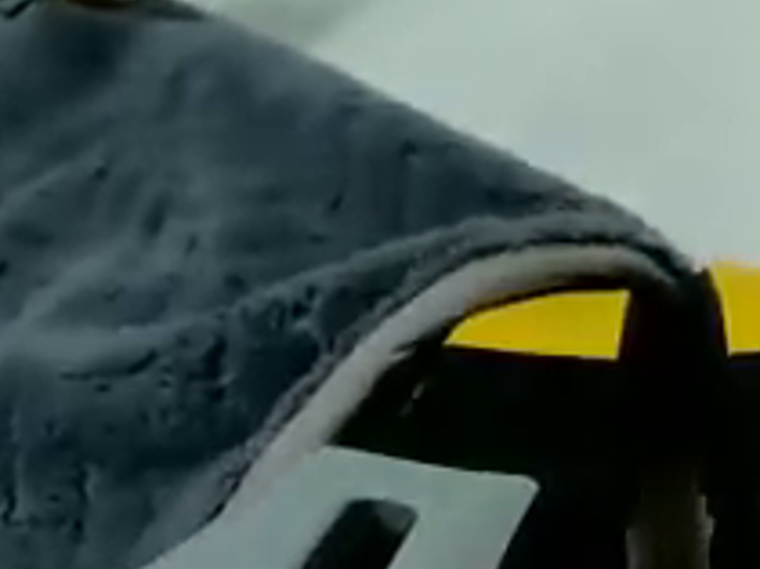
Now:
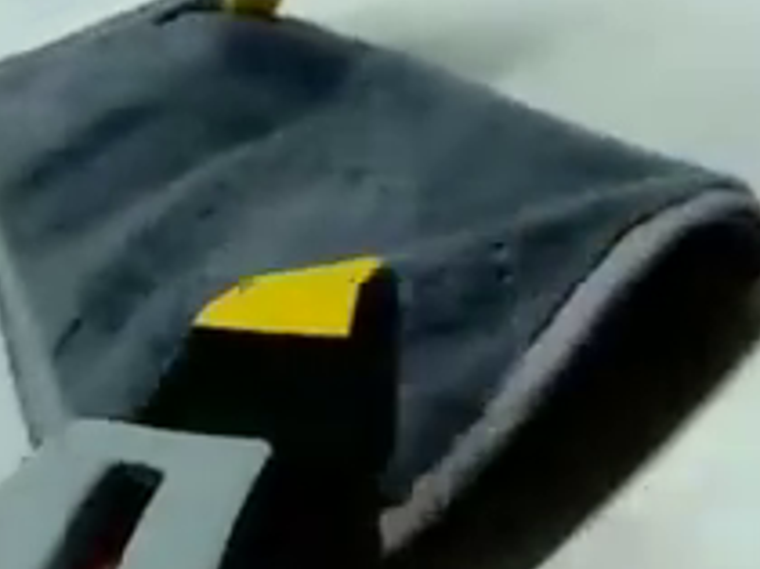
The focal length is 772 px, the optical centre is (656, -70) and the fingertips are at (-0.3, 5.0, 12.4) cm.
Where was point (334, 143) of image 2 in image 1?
[142, 163]
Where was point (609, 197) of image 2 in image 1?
[430, 236]
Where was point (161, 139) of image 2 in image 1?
out of view
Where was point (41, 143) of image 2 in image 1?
out of view
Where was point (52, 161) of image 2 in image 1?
out of view
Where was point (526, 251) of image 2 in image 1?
[335, 316]
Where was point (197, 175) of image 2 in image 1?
out of view
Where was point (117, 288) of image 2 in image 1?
out of view
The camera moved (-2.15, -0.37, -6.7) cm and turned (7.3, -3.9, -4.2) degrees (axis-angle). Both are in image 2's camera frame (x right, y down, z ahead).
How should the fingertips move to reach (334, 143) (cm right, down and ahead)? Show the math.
In image 1: (142, 163)
Lens distortion: too large to triangulate
Depth ~ 23.0 cm
Right of the camera ~ -10.5 cm
Down from the camera ~ 6.9 cm
From the fingertips = (right, down, depth) - fingertips = (-10.5, 6.9, 23.0) - (-0.3, 5.0, 12.4) = (-10.2, 1.9, 10.6) cm
If I closed now, would that point be between the fingertips? no
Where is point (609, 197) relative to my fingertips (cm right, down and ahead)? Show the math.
In image 1: (430, 236)
Lens distortion: too large to triangulate
Depth ~ 17.7 cm
Right of the camera ~ -1.1 cm
Down from the camera ~ 6.4 cm
From the fingertips = (right, down, depth) - fingertips = (-1.1, 6.4, 17.7) - (-0.3, 5.0, 12.4) = (-0.8, 1.4, 5.3) cm
If I closed now, would that point be between the fingertips? no
